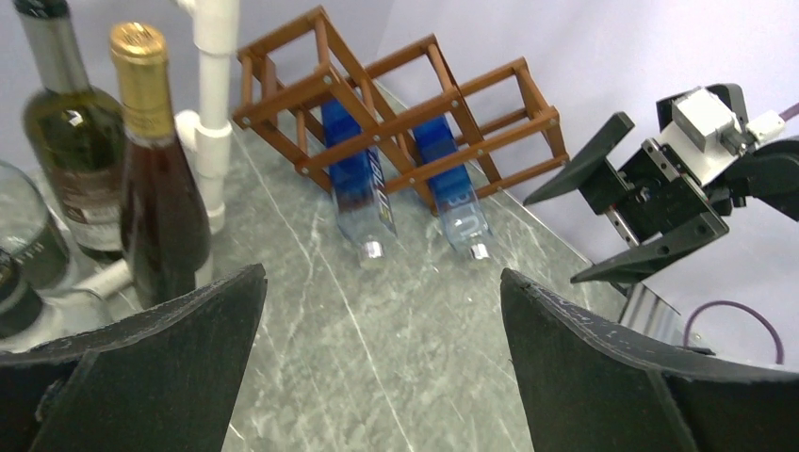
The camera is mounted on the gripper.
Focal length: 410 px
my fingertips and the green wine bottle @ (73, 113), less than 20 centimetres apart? no
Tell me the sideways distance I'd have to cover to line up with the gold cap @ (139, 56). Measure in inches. Looks like 5.6 inches left.
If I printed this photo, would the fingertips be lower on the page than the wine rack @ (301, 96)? Yes.
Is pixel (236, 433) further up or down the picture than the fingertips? In the picture, pixel (236, 433) appears further down.
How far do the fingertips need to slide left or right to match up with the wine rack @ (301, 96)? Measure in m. 0.103 metres left, more or less.
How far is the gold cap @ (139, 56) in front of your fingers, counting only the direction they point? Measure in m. Around 0.137 metres to go.
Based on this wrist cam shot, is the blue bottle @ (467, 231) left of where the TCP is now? no
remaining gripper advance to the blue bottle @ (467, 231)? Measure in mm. The blue bottle @ (467, 231) is 278 millimetres ahead.
